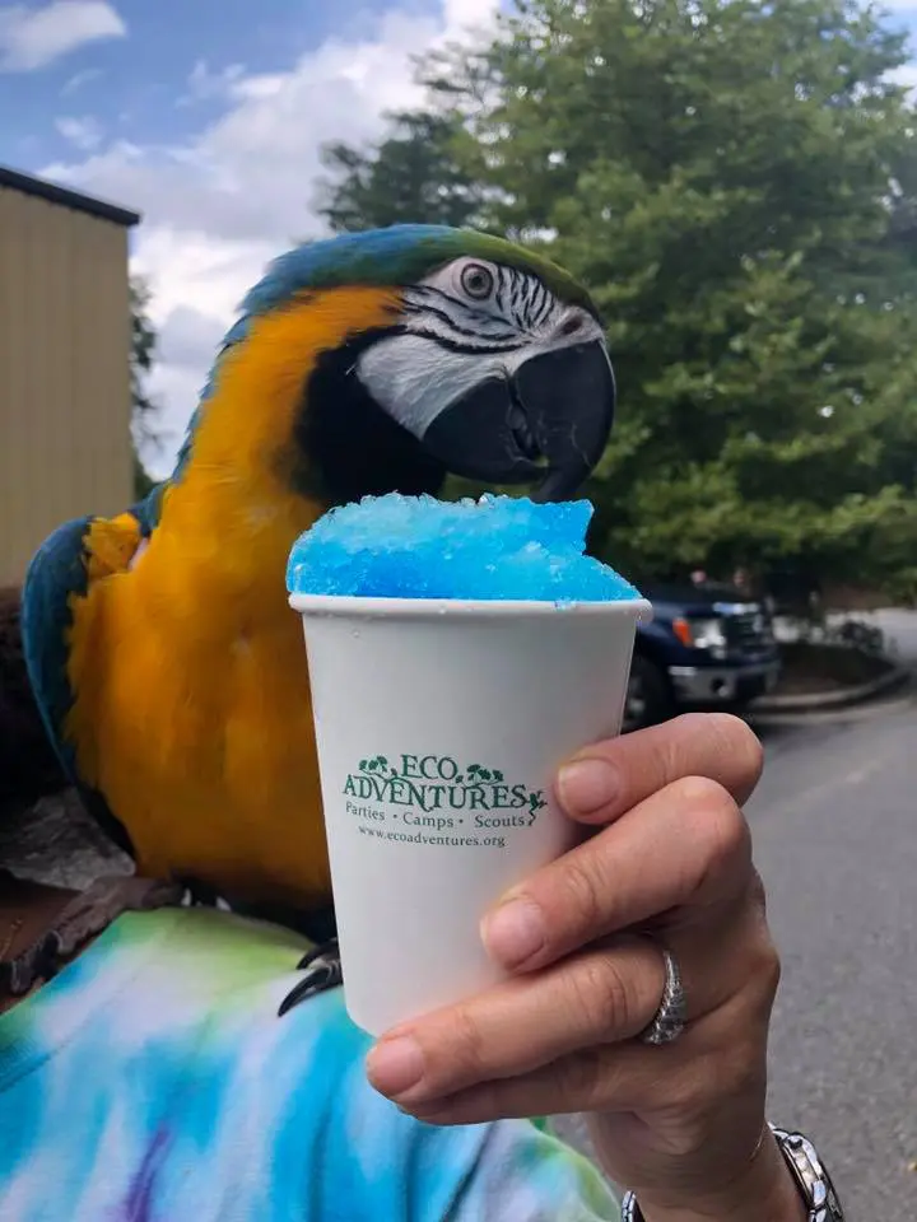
Q1. How far is pixel x=470, y=648 from the white paper cup at x=446, y=770? [millimeters] Number only.
A1. 31

Q2. Farther one, the silver ring at x=668, y=1007 or the blue and gold macaw at x=237, y=505?
A2. blue and gold macaw

Q3. please estimate depth for the white paper cup at x=446, y=770
[millimeters] Number only.
A3. 409

Q4. How far is the silver ring at x=668, y=1007 located from the blue and gold macaw at x=237, y=505? [millimeters] Number only.
A4. 211

Q5. In this picture, how far from the camera is pixel x=470, y=648? [millimeters] Number only.
A5. 405

